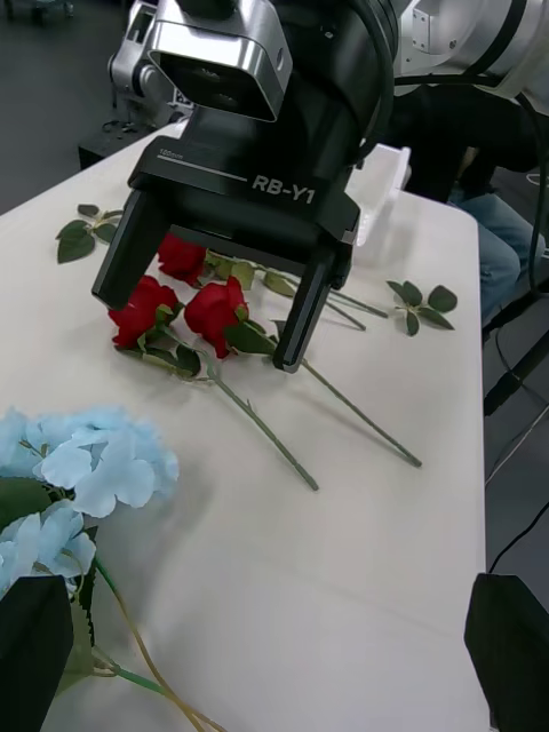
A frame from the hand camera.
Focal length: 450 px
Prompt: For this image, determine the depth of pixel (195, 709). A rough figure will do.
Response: Looks like 12 in.

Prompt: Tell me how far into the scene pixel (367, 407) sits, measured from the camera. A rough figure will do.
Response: The depth is 21 in.

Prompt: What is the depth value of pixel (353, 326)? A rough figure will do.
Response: Roughly 25 in.

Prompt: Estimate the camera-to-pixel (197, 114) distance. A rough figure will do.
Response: Roughly 9 in from the viewpoint.

